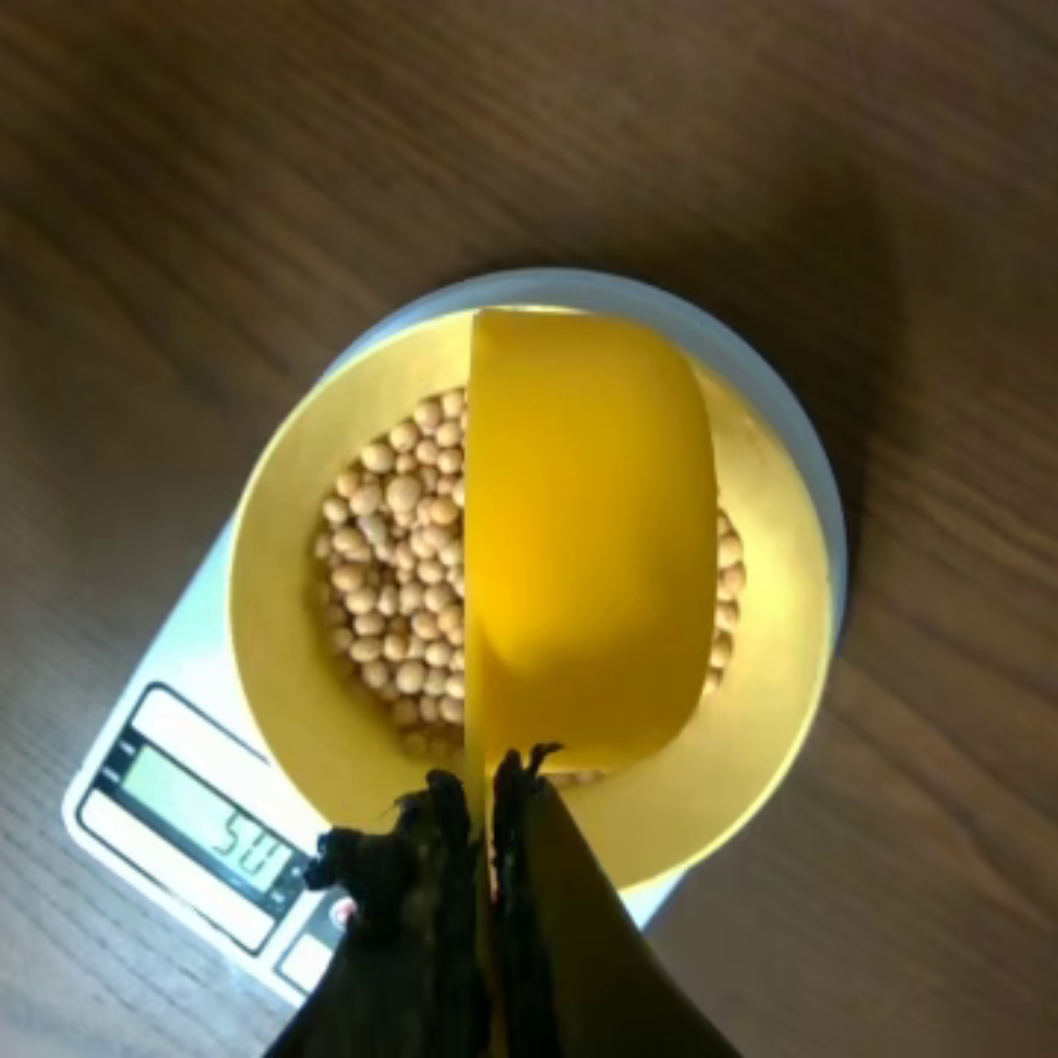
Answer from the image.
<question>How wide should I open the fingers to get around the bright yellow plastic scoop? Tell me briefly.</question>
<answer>Maybe 3 cm.</answer>
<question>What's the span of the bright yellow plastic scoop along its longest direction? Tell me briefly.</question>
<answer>Best guess, 6 cm.</answer>
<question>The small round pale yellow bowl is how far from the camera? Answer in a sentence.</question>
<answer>The camera is 20 cm from the small round pale yellow bowl.</answer>
